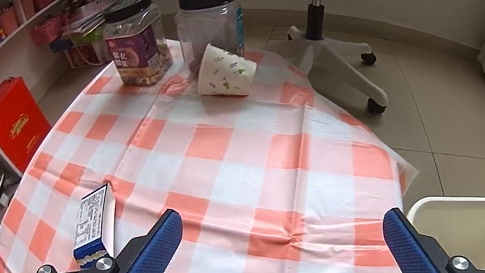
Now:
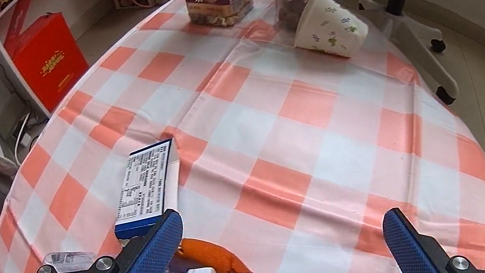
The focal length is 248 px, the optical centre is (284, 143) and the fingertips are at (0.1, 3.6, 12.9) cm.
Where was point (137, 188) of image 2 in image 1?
[86, 222]
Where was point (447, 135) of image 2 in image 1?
[341, 145]
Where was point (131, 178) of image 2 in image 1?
[83, 216]
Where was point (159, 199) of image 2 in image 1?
[99, 227]
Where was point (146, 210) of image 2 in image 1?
[91, 236]
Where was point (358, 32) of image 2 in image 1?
[246, 72]
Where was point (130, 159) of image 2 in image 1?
[81, 202]
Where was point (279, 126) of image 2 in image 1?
[186, 163]
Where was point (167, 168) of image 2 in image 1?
[104, 205]
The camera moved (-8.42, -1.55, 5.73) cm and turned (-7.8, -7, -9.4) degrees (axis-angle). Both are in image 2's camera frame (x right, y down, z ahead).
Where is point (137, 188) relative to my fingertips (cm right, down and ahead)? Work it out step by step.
Match in image 1: (86, 222)
Lens distortion: too large to triangulate
Depth by eye ≈ 18.9 cm
Right of the camera ≈ -13.0 cm
Down from the camera ≈ 4.0 cm
Offset = (right, down, depth) - fingertips = (-13.0, 4.0, 18.9) - (0.1, 3.6, 12.9) = (-13.1, 0.4, 6.0) cm
Would the fingertips close on that exact spot? no
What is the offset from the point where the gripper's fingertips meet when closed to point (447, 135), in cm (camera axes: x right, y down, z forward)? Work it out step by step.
Match in image 1: (341, 145)
Lens distortion: too large to triangulate
Depth by eye ≈ 25.6 cm
Right of the camera ≈ 20.1 cm
Down from the camera ≈ -1.0 cm
Offset = (right, down, depth) - fingertips = (20.1, -1.0, 25.6) - (0.1, 3.6, 12.9) = (20.0, -4.6, 12.7) cm
Would the fingertips close on that exact spot? no
